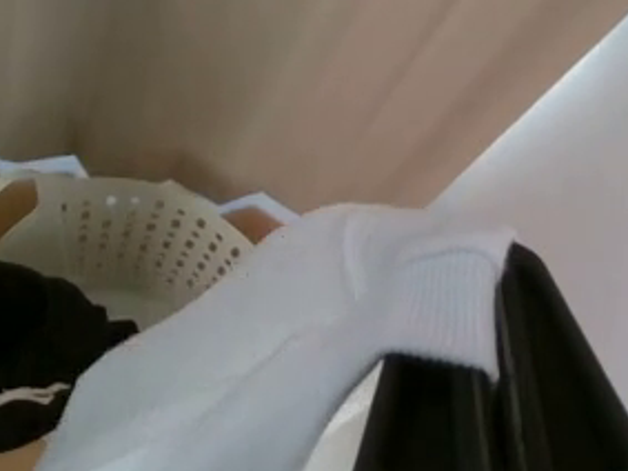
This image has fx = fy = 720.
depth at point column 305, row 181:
57.3 in
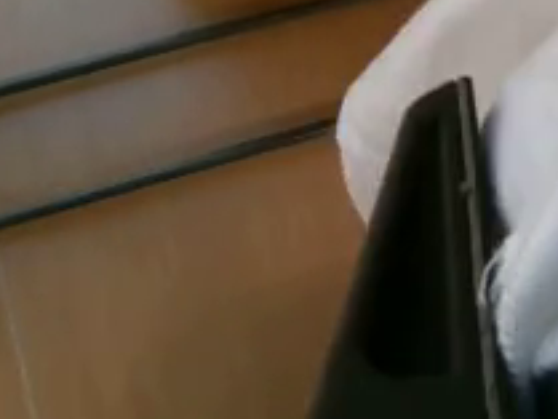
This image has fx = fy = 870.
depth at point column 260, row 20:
46.3 in
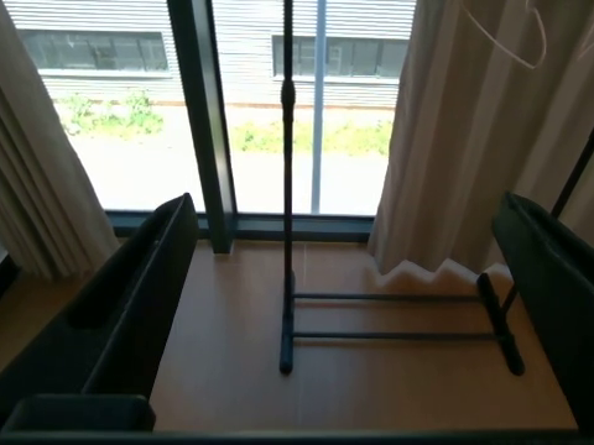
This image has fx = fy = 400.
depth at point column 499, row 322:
54.8 in
